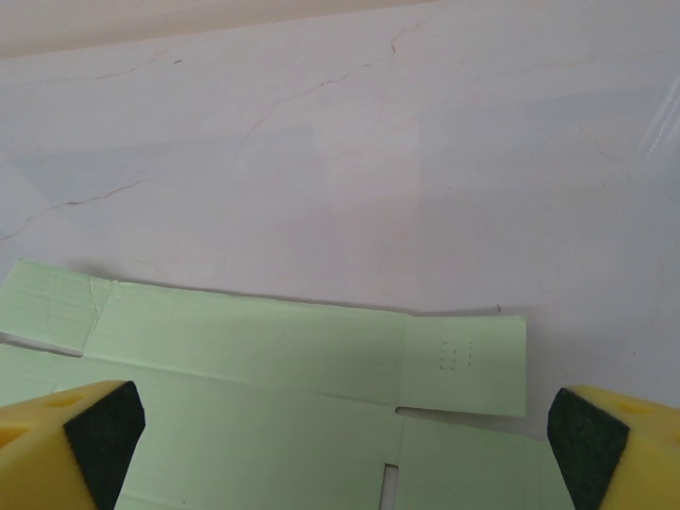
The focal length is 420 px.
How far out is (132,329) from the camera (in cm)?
19.5

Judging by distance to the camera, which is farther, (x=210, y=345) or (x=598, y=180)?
(x=598, y=180)

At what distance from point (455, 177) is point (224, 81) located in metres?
0.209

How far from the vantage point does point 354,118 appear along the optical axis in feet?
0.894

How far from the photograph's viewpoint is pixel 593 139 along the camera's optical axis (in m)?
0.228

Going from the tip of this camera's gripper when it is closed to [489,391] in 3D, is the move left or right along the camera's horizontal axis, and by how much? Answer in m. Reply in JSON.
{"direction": "right", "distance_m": 0.055}

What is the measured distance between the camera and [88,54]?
1.333 ft

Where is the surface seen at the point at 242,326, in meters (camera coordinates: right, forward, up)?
(-0.043, 0.187, -0.032)

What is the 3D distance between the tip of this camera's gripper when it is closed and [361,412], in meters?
0.068

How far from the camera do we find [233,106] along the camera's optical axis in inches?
11.98

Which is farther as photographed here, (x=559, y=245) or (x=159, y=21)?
(x=159, y=21)

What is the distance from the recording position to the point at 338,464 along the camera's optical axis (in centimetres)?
14.6

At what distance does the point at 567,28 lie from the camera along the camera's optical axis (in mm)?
305

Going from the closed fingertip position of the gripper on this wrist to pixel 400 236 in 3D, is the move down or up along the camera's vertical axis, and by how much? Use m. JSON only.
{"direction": "up", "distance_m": 0.043}

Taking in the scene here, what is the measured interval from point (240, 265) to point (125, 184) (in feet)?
0.379

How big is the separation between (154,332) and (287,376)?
70mm

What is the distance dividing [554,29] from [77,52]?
0.435 meters

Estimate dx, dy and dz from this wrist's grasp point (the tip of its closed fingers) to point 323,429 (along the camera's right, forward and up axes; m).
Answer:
(-0.007, 0.060, -0.031)

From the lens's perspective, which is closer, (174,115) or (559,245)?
(559,245)

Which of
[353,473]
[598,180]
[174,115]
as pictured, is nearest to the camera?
[353,473]

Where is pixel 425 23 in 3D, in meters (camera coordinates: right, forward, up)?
(0.072, 0.339, 0.189)

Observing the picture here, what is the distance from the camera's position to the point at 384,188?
0.228 meters

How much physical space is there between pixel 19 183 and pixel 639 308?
0.367 metres

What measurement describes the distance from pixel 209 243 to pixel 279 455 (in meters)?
0.116

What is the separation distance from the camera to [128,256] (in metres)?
0.226

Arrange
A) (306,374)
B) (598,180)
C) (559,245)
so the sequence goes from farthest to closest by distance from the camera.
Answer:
1. (598,180)
2. (559,245)
3. (306,374)

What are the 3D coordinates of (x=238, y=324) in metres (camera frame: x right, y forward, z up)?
(-0.045, 0.188, -0.031)
